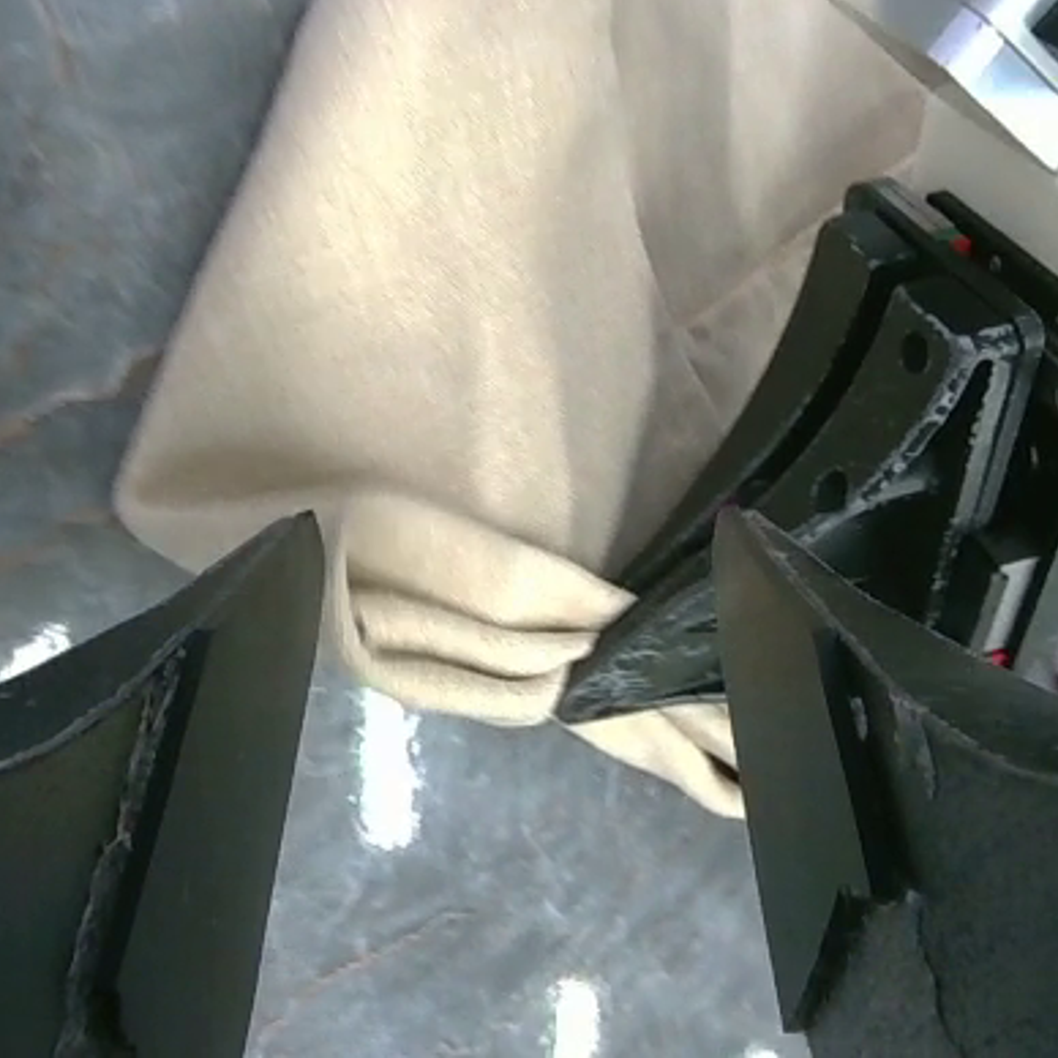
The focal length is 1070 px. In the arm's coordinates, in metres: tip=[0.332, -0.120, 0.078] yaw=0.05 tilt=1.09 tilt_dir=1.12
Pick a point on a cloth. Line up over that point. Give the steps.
Cloth: at (576, 110)
Spot straight below the gripper: (263, 509)
Offset right in the picture: about 0.073 m
Offset up in the picture: about 0.087 m
Picture right, in the arm's axes = (cos(yaw), sin(yaw)) = (cos(0.05), sin(0.05)) = (0.999, 0.050)
Picture up, in the arm's axes = (-sin(yaw), cos(yaw)) = (-0.050, 0.999)
Move = offset right * picture right + offset up * picture up = 0.073 * (0.999, 0.050) + 0.087 * (-0.050, 0.999) = (0.069, 0.091) m
Goal = tip + move = (0.332, -0.120) + (0.069, 0.091) = (0.401, -0.029) m
Distance to move = sqrt(0.069^2 + 0.091^2) = 0.114 m
Lined up before the move (within 0.02 m)? 0.114 >= 0.02, so no
